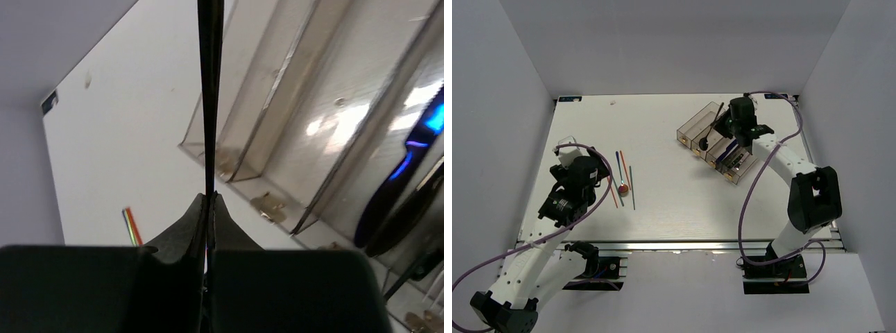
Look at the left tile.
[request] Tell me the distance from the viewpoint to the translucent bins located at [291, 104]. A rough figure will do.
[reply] 29 centimeters.
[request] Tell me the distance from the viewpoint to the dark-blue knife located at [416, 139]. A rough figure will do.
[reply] 22 centimeters.
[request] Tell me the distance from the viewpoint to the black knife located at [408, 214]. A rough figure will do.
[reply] 23 centimeters.
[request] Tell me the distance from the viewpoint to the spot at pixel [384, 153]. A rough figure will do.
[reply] 24 centimeters.
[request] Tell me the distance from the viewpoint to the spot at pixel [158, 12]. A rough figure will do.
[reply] 41 centimeters.
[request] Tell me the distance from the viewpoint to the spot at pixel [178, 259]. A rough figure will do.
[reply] 6 centimeters.
